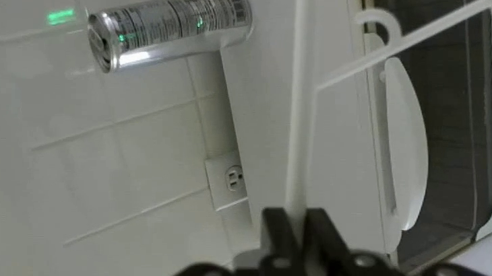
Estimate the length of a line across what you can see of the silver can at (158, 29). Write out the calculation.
True span ~ 16.1 cm
Endpoints: (90, 44), (250, 11)
Span in pixels = sqrt((250 - 90)**2 + (44 - 11)**2) = 163 px
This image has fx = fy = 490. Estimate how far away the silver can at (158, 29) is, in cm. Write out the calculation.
Depth = focal length * true span / span in pixels = 490 * 16.1 / 163 = 48.4 cm
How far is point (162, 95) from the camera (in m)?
0.591
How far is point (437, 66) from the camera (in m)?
0.509
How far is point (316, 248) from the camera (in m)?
0.148
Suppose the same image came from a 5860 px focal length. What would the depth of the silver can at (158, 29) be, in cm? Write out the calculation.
Depth = focal length * true span / span in pixels = 5860 * 16.1 / 163 = 578.8 cm
